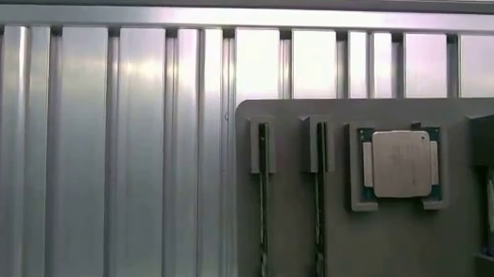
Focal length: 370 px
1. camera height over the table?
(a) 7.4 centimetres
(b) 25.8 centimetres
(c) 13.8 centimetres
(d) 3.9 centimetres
(b)
